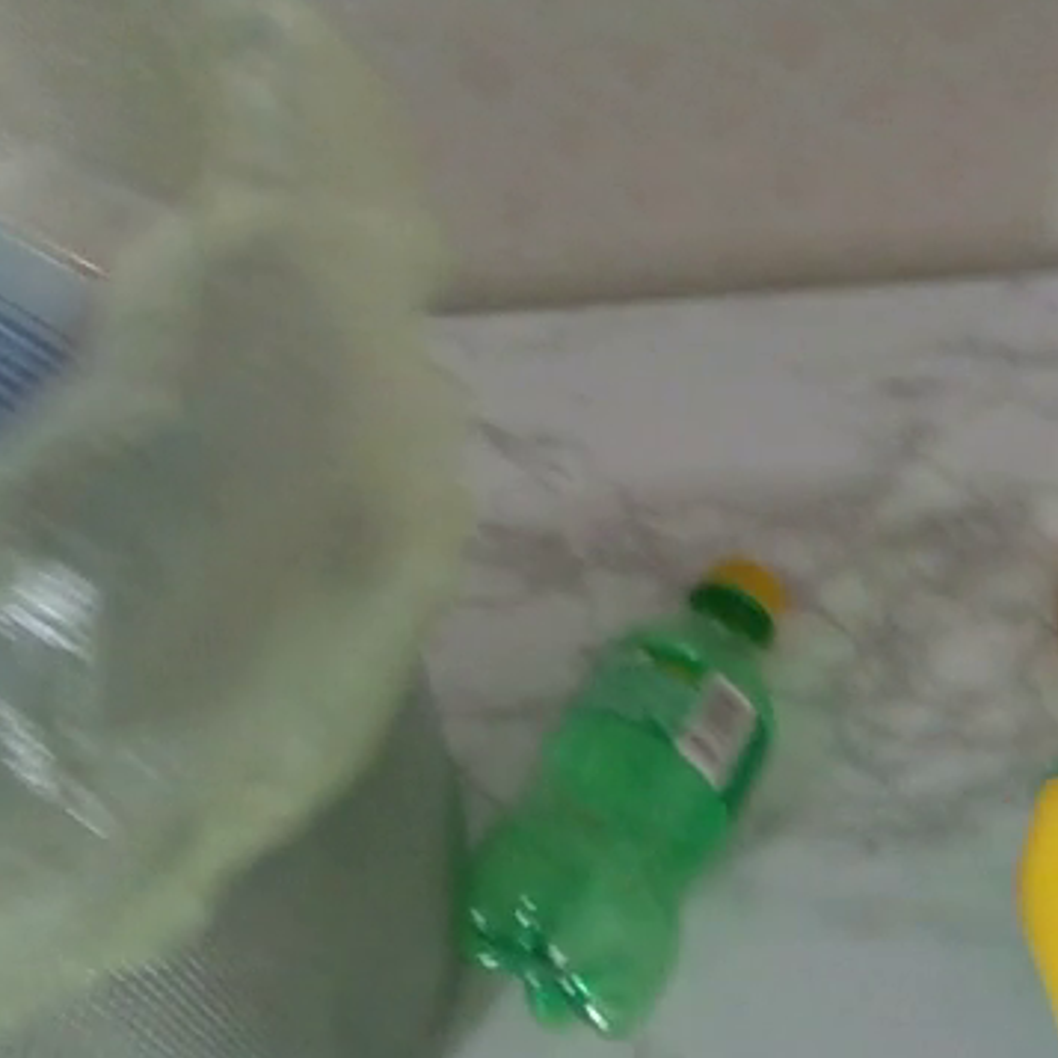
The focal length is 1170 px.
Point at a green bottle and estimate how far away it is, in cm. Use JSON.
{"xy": [582, 878], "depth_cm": 31.1}
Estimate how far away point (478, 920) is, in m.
0.317
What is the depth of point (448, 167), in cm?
53.9
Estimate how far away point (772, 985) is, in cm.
33.5
